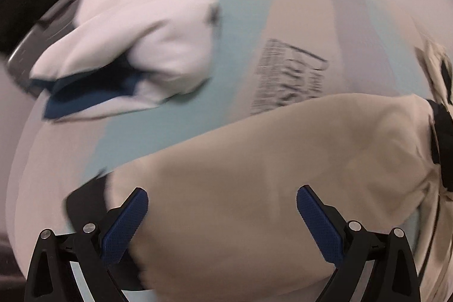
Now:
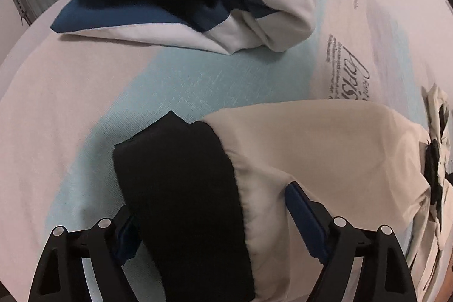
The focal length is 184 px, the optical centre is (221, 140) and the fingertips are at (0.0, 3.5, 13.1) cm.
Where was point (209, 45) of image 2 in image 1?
[141, 104]
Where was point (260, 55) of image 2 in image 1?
[179, 99]
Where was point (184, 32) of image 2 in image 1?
[122, 102]
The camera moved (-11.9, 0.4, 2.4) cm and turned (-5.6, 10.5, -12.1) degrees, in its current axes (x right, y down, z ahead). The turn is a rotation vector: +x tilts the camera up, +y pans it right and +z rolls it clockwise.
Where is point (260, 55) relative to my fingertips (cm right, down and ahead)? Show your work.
Match in image 1: (179, 99)
Lens distortion: small
Without the rotation = (179, 99) rotated by (5.6, -10.5, 12.1) degrees = (153, 64)
Shift in x = 153 - 260 = -107 px
Pixels from centre = 153 - 221 = -68 px
Depth = (focal length * move right - pixels from centre * move ahead) / shift = (184 * (-11.9) - (-68) * 2.4) / (-107) = (-2189.6 - (-163.2)) / (-107) = -2026.4 / (-107) = 18.9 cm
Right of the camera ~ 4.3 cm
Down from the camera ~ -9.5 cm
From the fingertips = (right, down, depth) - fingertips = (4.3, -9.5, 18.9) - (0.0, 3.5, 13.1) = (4.3, -13.0, 5.8) cm
Between the fingers? no
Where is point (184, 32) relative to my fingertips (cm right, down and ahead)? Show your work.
Match in image 1: (122, 102)
Lens distortion: too large to triangulate
Depth ~ 15.2 cm
Right of the camera ~ -3.5 cm
Down from the camera ~ -10.3 cm
From the fingertips = (right, down, depth) - fingertips = (-3.5, -10.3, 15.2) - (0.0, 3.5, 13.1) = (-3.5, -13.8, 2.1) cm
Between the fingers? no
